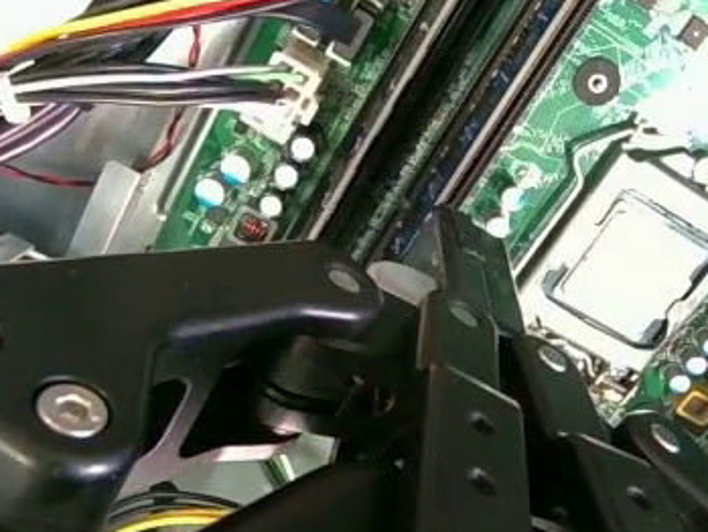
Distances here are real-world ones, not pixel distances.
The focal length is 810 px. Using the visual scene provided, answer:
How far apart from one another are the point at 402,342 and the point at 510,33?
0.11m

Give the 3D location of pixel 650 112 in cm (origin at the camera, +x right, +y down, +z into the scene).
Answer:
(7.7, -4.0, 20.8)

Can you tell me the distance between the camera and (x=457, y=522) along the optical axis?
0.08m

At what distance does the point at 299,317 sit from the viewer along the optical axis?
110 millimetres

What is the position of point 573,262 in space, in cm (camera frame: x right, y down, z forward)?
(6.1, -0.1, 22.1)

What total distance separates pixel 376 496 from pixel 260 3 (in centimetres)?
10.8

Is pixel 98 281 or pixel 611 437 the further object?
pixel 611 437

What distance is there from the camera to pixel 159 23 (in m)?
0.16

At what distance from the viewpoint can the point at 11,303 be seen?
0.276ft

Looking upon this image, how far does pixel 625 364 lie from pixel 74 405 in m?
0.19

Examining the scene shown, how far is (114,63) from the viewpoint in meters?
0.16

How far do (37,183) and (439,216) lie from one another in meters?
0.14

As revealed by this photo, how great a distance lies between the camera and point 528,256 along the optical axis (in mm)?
222

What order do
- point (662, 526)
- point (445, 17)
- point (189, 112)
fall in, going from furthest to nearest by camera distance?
point (189, 112) → point (445, 17) → point (662, 526)

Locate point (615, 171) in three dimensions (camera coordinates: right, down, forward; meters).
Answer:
(0.069, -0.025, 0.210)

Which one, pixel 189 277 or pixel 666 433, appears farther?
pixel 666 433

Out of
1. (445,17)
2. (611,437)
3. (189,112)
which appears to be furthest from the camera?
(189,112)

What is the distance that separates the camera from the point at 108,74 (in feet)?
0.53

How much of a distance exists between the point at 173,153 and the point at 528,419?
0.15 metres

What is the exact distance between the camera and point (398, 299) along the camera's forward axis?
0.429ft

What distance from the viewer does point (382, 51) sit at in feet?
0.68

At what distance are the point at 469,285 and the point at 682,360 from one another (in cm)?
12.3

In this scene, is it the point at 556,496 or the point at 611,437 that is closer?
the point at 556,496
